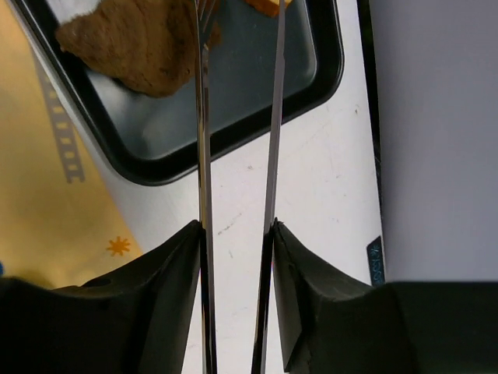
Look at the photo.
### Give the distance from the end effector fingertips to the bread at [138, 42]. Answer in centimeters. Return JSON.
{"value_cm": 12.0}

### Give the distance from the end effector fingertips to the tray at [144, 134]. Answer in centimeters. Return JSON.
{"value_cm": 14.0}

